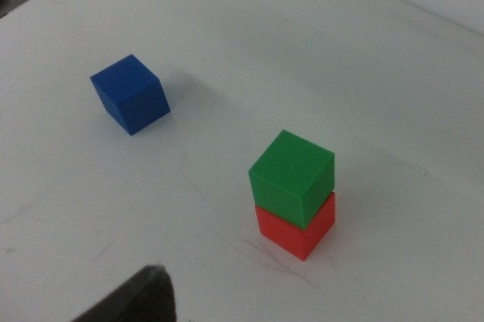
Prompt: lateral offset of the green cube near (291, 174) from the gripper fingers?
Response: left 2.5 cm

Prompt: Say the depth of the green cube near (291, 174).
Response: 43.2 cm

